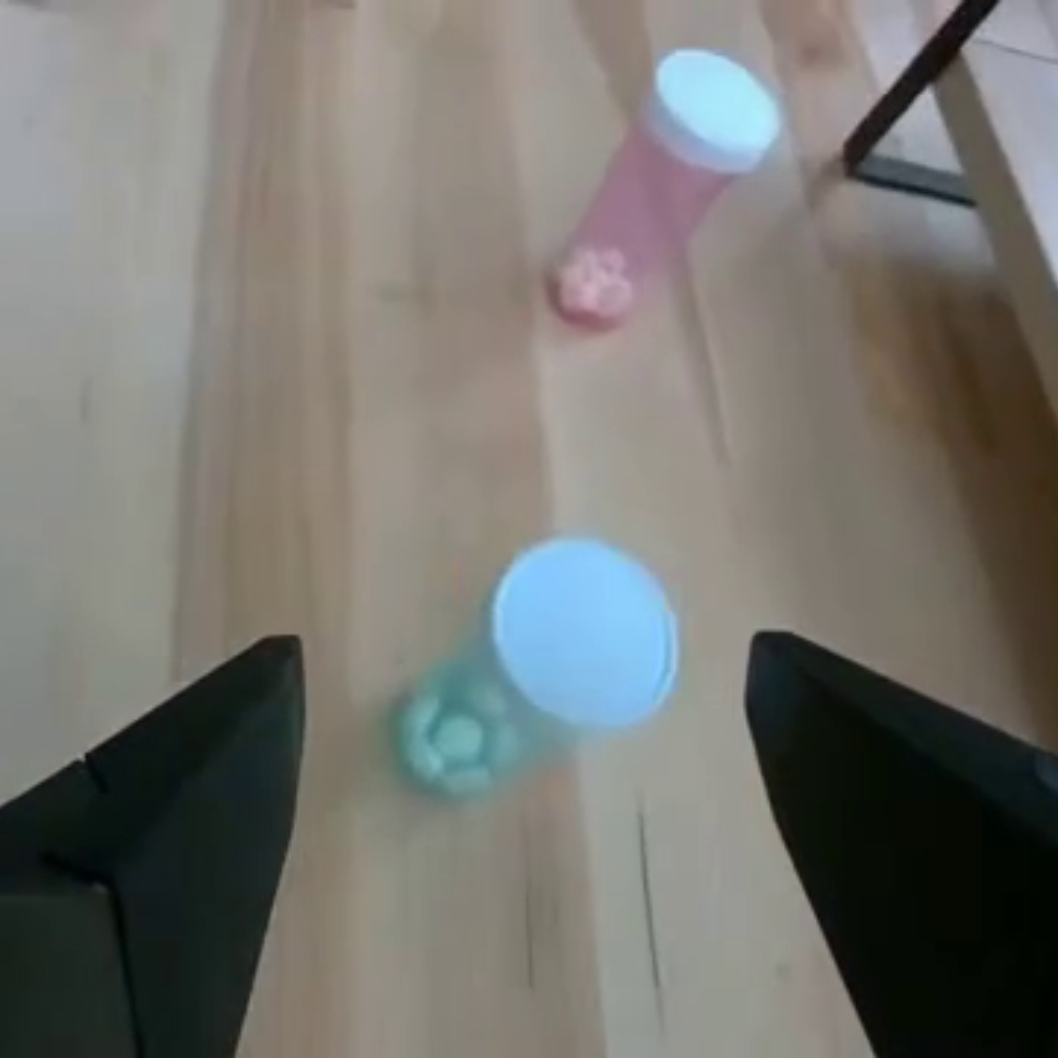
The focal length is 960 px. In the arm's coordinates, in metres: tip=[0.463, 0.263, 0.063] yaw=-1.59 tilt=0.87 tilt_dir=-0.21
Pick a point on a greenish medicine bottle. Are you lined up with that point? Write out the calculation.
Greenish medicine bottle: pixel (551, 662)
Where the gripper would land if it went straight down: (527, 707)
Error right in the image ~ 0.002 m
Error up in the image ~ 0.006 m
Image right, in the arm's axes = (cos(yaw), sin(yaw)) = (cos(-1.59), sin(-1.59)) = (-0.019, -1.000)
Image up, in the arm's axes = (-sin(yaw), cos(yaw)) = (1.000, -0.019)
Move = error right * image right + error up * image up = 0.002 * (-0.019, -1.000) + 0.006 * (1.000, -0.019) = (0.006, -0.002) m
New position = tip + move = (0.463, 0.263) + (0.006, -0.002) = (0.469, 0.261) m
Distance to move = sqrt(0.006**2 + (-0.002)**2) = 0.006 m
Lined up (within 0.02 m)? 0.006 < 0.02, so yes
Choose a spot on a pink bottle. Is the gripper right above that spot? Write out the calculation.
Pink bottle: pixel (665, 171)
Where the gripper would land if it went straight down: (527, 707)
Error right in the image ~ 0.033 m
Error up in the image ~ 0.111 m
Image right, in the arm's axes = (cos(yaw), sin(yaw)) = (cos(-1.59), sin(-1.59)) = (-0.019, -1.000)
Image up, in the arm's axes = (-sin(yaw), cos(yaw)) = (1.000, -0.019)
Move = error right * image right + error up * image up = 0.033 * (-0.019, -1.000) + 0.111 * (1.000, -0.019) = (0.110, -0.035) m
New position = tip + move = (0.463, 0.263) + (0.110, -0.035) = (0.573, 0.228) m
Distance to move = sqrt(0.110**2 + (-0.035)**2) = 0.115 m
Lined up (within 0.02 m)? 0.115 >= 0.02, so no
